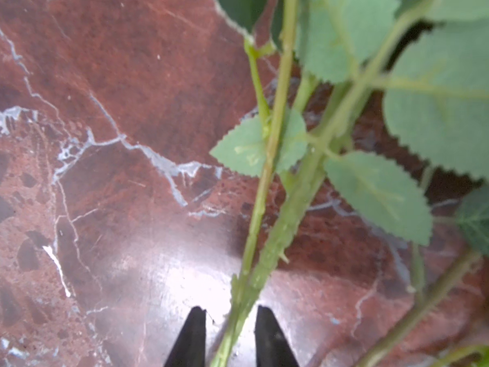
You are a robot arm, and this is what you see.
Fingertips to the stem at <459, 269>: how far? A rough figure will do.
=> about 8 centimeters
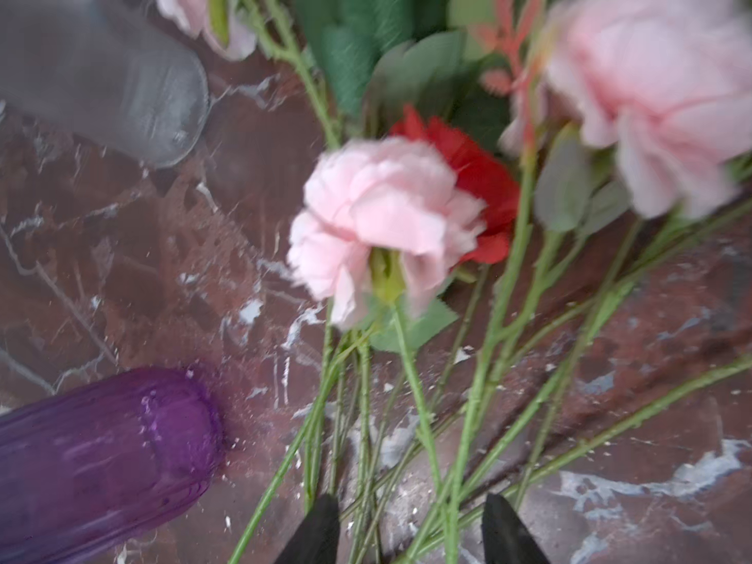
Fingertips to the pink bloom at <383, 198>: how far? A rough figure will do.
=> about 9 centimeters
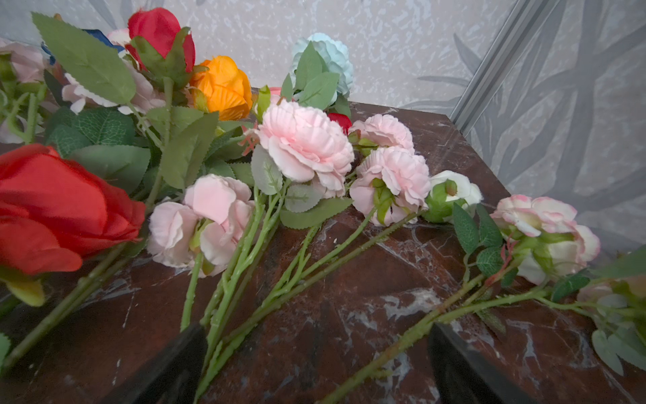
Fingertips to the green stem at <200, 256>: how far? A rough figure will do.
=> about 10 centimeters
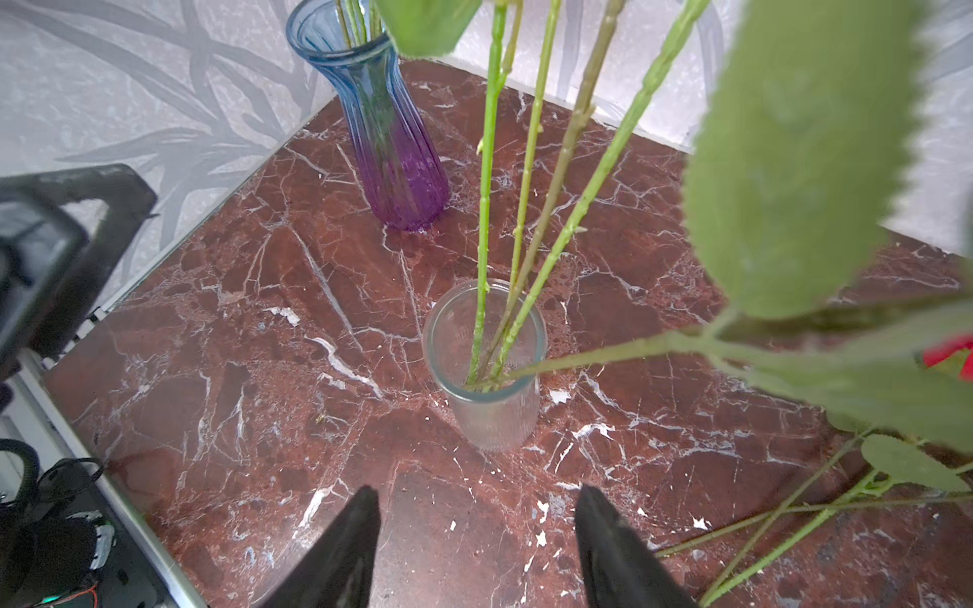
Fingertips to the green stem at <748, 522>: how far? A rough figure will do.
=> about 34 centimeters
